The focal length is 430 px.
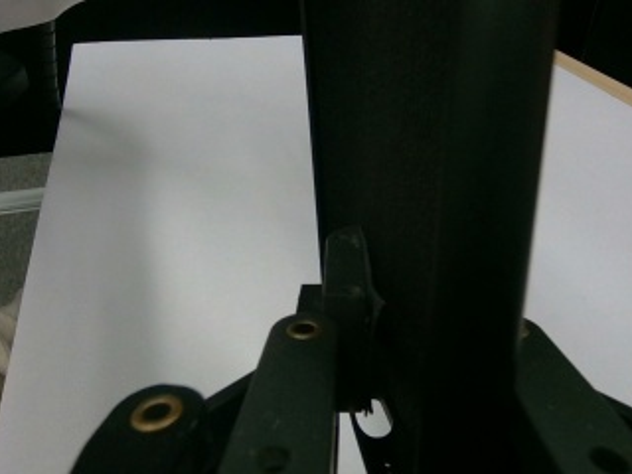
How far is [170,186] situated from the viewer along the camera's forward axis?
271mm

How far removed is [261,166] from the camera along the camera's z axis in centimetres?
29.1

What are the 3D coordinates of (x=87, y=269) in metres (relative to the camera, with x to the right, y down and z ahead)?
(-0.112, 0.016, 0.219)

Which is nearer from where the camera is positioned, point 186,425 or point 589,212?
point 186,425

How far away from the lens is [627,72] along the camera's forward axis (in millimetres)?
1303

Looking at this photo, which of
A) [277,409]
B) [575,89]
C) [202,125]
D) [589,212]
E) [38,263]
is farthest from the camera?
[575,89]

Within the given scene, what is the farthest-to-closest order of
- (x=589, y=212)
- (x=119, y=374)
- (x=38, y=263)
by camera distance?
(x=589, y=212), (x=38, y=263), (x=119, y=374)

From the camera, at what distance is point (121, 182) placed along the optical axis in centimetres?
27.2

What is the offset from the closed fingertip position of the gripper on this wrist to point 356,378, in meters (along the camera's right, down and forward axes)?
(-0.009, 0.020, -0.032)

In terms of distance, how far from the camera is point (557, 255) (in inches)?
9.25

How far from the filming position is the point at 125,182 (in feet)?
0.893

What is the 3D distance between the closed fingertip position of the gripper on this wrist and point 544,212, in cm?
20.2

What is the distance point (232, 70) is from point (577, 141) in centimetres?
31.1

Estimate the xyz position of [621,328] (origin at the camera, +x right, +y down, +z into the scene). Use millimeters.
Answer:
(149, 45, 198)

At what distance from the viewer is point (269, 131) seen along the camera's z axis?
0.325m

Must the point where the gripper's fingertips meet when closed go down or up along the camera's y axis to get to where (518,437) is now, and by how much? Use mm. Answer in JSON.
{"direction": "down", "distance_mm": 21}

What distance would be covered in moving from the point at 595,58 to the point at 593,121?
1.312 m

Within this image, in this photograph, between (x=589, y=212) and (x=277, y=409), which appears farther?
(x=589, y=212)

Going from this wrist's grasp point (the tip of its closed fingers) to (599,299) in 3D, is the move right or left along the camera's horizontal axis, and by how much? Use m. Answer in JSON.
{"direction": "right", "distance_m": 0.130}

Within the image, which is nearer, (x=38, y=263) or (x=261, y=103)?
(x=38, y=263)

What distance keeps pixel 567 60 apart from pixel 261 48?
1.333ft

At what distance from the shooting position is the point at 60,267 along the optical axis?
0.718ft

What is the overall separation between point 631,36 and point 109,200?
161.2 cm

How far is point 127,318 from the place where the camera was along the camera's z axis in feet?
0.647

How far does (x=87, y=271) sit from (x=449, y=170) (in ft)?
0.707

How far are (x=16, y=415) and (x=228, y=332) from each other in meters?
0.080

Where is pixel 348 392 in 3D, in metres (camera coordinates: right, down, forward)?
(0.006, 0.029, 0.081)
